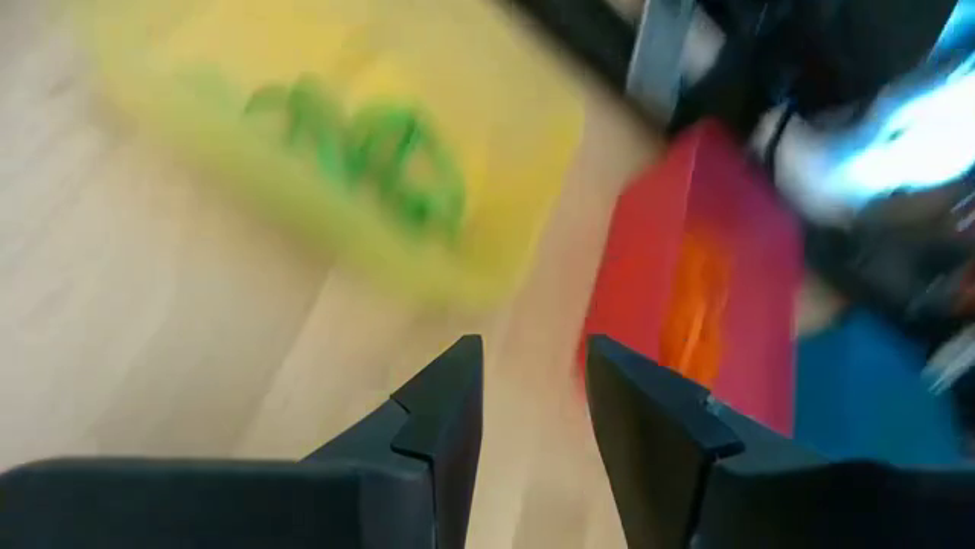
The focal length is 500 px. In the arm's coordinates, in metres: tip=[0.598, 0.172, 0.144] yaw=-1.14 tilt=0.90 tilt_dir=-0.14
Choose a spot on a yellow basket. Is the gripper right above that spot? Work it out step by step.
Yellow basket: pixel (431, 54)
Where the gripper would land: (341, 415)
Gap right in the image ≈ 0.026 m
Gap up in the image ≈ 0.206 m
Image right, in the arm's axes = (cos(yaw), sin(yaw)) = (cos(-1.14), sin(-1.14)) = (0.418, -0.909)
Image up, in the arm's axes = (-sin(yaw), cos(yaw)) = (0.909, 0.418)
Move = gap right × image right + gap up × image up = 0.026 × (0.418, -0.909) + 0.206 × (0.909, 0.418) = (0.198, 0.062) m
New position = tip + move = (0.598, 0.172) + (0.198, 0.062) = (0.796, 0.234) m
Distance to move = √(0.198² + 0.062²) = 0.207 m
Lined up (within 0.02 m)? 0.207 ≥ 0.02, so no
